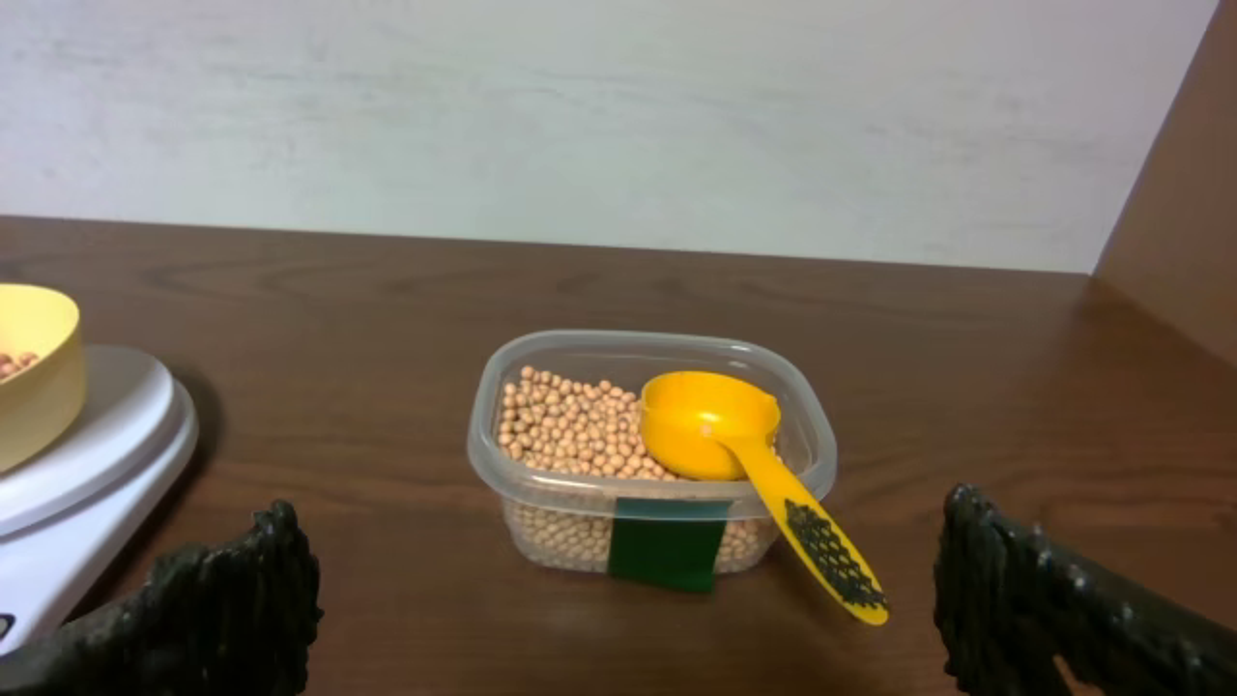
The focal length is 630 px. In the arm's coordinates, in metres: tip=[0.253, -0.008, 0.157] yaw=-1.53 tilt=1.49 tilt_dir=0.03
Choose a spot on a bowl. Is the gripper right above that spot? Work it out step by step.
Bowl: at (45, 389)
Spot straight below the gripper: below the picture
Offset right in the picture ≈ -0.236 m
Offset up in the picture ≈ 0.154 m
Picture right, in the arm's axes = (cos(yaw), sin(yaw)) = (cos(-1.53), sin(-1.53)) = (0.041, -0.999)
Picture up, in the arm's axes = (-sin(yaw), cos(yaw)) = (0.999, 0.041)
Move = offset right × picture right + offset up × picture up = -0.236 × (0.041, -0.999) + 0.154 × (0.999, 0.041) = (0.144, 0.242) m
Target = tip + move = (0.253, -0.008) + (0.144, 0.242) = (0.397, 0.234) m
Length of the move = √(0.144² + 0.242²) = 0.282 m
Lined up (within 0.02 m)? 0.282 ≥ 0.02, so no
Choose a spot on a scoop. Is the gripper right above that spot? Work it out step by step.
Scoop: at (710, 418)
Spot straight below the gripper: below the picture
Offset right in the picture ≈ 0.049 m
Offset up in the picture ≈ 0.163 m
Picture right, in the arm's axes = (cos(yaw), sin(yaw)) = (cos(-1.53), sin(-1.53)) = (0.041, -0.999)
Picture up, in the arm's axes = (-sin(yaw), cos(yaw)) = (0.999, 0.041)
Move = offset right × picture right + offset up × picture up = 0.049 × (0.041, -0.999) + 0.163 × (0.999, 0.041) = (0.165, -0.042) m
Target = tip + move = (0.253, -0.008) + (0.165, -0.042) = (0.418, -0.050) m
Length of the move = √(0.165² + (-0.042)²) = 0.170 m
Lined up (within 0.02 m)? 0.170 ≥ 0.02, so no
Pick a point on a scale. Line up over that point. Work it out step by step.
Scale: at (80, 495)
Spot straight below the gripper: below the picture
Offset right in the picture ≈ -0.222 m
Offset up in the picture ≈ 0.134 m
Picture right, in the arm's axes = (cos(yaw), sin(yaw)) = (cos(-1.53), sin(-1.53)) = (0.041, -0.999)
Picture up, in the arm's axes = (-sin(yaw), cos(yaw)) = (0.999, 0.041)
Move = offset right × picture right + offset up × picture up = -0.222 × (0.041, -0.999) + 0.134 × (0.999, 0.041) = (0.125, 0.227) m
Target = tip + move = (0.253, -0.008) + (0.125, 0.227) = (0.378, 0.219) m
Length of the move = √(0.125² + 0.227²) = 0.259 m
Already lined up (within 0.02 m)? 0.259 ≥ 0.02, so no
